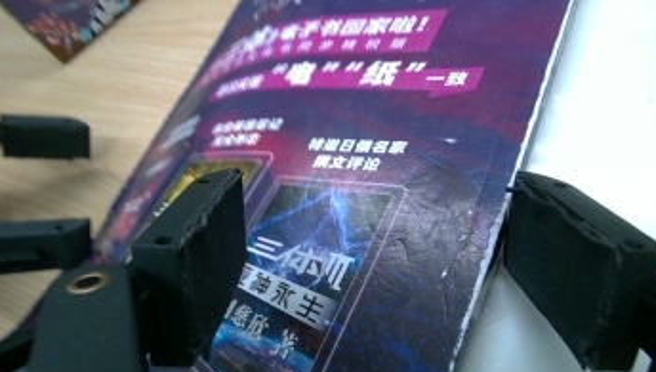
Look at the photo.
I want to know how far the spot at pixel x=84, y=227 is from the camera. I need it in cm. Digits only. 17.8
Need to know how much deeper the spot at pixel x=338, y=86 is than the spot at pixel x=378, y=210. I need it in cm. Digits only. 3.7
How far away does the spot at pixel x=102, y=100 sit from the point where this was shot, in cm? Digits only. 28.9
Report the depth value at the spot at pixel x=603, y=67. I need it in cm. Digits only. 13.1
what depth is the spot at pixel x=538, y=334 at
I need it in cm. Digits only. 9.7
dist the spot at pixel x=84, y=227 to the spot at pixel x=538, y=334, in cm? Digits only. 17.4
